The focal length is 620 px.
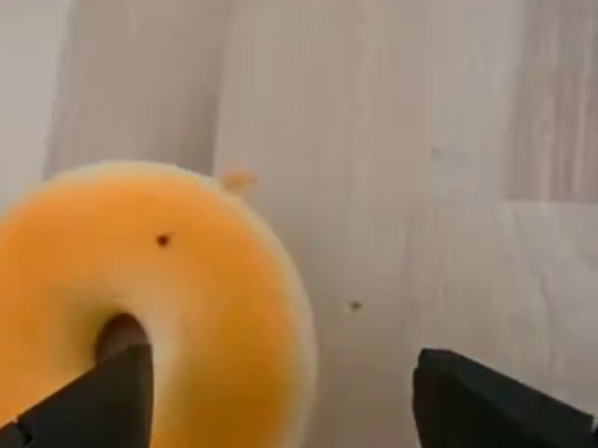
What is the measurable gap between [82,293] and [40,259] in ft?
0.036

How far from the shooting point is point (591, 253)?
0.425ft

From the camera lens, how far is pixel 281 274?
0.386 feet

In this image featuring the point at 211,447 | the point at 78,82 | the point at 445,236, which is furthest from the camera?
the point at 78,82

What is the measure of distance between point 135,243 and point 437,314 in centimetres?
6.4

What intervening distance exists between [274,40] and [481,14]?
0.046 metres

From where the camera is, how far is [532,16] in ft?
0.463

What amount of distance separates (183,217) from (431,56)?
0.224 ft

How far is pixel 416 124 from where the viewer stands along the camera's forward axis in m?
0.140

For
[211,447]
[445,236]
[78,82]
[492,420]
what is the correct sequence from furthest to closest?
[78,82]
[445,236]
[211,447]
[492,420]

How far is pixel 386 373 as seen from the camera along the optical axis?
0.130m

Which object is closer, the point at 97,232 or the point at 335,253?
the point at 97,232

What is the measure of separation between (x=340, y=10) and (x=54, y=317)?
0.095 m

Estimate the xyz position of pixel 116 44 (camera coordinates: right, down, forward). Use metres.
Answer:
(-0.047, -0.046, 0.156)

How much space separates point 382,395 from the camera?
13.0 cm

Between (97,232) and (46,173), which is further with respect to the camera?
(46,173)

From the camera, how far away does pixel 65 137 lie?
0.153 meters

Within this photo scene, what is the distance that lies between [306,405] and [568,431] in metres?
0.055

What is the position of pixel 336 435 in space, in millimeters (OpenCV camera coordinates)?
(8, 45, 129)

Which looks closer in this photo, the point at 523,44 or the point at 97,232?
the point at 97,232

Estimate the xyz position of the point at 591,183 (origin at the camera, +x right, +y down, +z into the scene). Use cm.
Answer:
(5.8, -0.8, 13.2)

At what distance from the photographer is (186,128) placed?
0.148m

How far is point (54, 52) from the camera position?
0.521ft
